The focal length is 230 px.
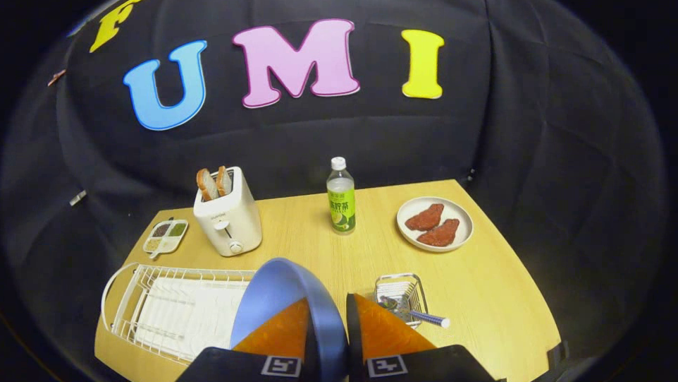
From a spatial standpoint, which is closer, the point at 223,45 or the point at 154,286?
the point at 154,286

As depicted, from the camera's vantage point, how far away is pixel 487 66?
62.6 centimetres

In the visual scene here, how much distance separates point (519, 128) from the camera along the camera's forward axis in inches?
24.79

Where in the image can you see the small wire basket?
[400, 291]

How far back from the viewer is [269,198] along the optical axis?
2.566 feet

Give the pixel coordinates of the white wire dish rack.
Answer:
(162, 307)

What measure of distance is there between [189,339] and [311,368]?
425mm

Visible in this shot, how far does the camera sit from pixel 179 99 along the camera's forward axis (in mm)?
518

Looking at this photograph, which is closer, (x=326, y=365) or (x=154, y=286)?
(x=326, y=365)

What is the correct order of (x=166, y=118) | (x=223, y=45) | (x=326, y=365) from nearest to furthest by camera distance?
(x=326, y=365), (x=223, y=45), (x=166, y=118)

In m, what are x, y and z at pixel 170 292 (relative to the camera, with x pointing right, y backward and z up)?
(-0.386, -0.369, -0.257)

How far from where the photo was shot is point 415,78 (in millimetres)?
631

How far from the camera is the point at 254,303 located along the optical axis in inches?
7.81

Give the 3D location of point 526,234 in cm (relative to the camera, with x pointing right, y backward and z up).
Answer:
(75.0, -67.7, -18.4)

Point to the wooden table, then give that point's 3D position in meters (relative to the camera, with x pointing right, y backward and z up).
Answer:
(486, 286), at (0.307, -0.366, -0.220)

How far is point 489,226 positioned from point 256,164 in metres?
0.720

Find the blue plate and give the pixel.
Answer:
[282,289]

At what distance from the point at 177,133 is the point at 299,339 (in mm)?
757

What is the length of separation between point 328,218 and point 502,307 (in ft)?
1.604

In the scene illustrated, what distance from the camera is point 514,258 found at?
41.4 centimetres

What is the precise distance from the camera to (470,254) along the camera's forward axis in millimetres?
448
